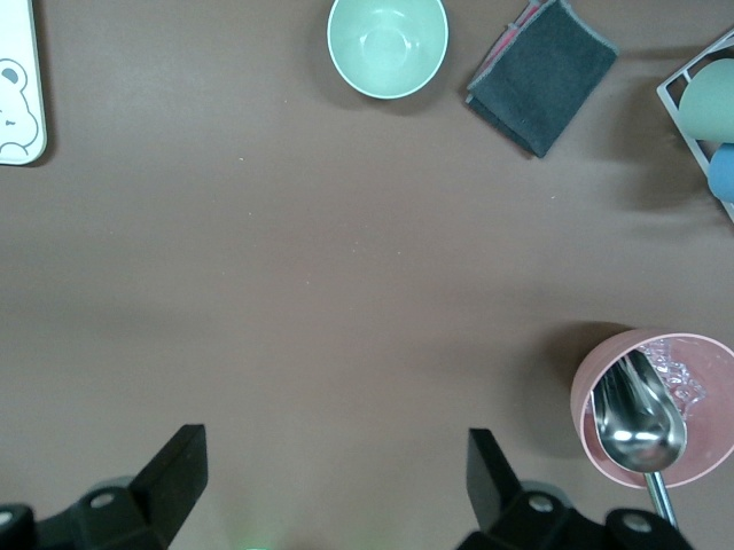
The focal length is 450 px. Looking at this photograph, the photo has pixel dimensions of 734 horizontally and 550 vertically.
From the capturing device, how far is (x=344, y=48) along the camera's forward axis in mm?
468

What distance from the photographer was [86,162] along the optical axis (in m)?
0.51

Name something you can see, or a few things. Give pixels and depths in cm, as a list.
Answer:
- pink cup [713, 418]: 54.6 cm

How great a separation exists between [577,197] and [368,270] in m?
0.27

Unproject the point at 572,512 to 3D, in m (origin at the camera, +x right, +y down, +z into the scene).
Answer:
(0.047, 0.055, 0.103)

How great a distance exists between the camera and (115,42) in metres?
0.48

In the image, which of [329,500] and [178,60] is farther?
[329,500]

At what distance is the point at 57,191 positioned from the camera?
0.52 meters

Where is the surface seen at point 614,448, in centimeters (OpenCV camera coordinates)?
(29.2, 20.5, 52.5)

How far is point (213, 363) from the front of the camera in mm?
574

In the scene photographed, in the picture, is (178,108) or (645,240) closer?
(178,108)

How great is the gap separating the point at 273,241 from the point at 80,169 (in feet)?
0.78

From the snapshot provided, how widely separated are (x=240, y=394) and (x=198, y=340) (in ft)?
0.29

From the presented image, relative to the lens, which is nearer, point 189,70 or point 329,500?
point 189,70

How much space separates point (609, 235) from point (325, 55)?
1.318 ft

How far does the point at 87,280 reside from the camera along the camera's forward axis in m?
0.54

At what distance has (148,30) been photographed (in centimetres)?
48.1

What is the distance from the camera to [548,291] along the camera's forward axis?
1.842ft
